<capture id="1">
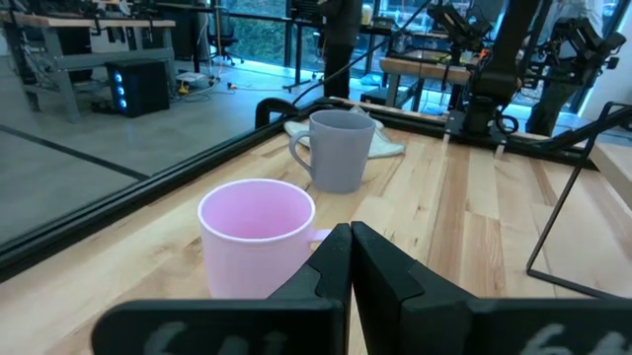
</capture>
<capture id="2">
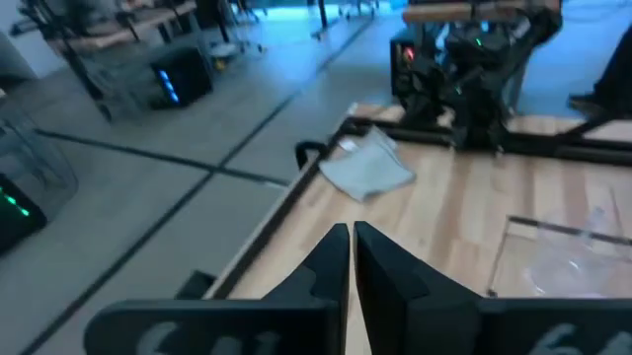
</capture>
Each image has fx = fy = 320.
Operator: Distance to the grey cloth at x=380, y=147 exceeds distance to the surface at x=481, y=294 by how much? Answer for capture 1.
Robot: The front-to-back separation from the surface at x=481, y=294 back to the grey cloth at x=380, y=147 is 299 mm.
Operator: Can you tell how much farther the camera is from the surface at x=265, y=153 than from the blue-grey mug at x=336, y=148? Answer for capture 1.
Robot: Depth-wise, the surface at x=265, y=153 exceeds the blue-grey mug at x=336, y=148 by 143 mm.
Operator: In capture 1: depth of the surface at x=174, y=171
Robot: Looking through the camera, the surface at x=174, y=171 is about 437 mm away.
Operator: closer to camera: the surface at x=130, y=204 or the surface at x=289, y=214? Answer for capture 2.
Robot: Comparing the surface at x=130, y=204 and the surface at x=289, y=214, the smaller distance from the camera belongs to the surface at x=289, y=214.
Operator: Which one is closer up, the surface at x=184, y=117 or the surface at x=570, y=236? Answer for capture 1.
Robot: For the surface at x=184, y=117 versus the surface at x=570, y=236, closer to the camera is the surface at x=570, y=236.
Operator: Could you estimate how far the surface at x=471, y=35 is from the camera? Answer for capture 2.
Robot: From where the picture was taken, the surface at x=471, y=35 is about 589 mm away.
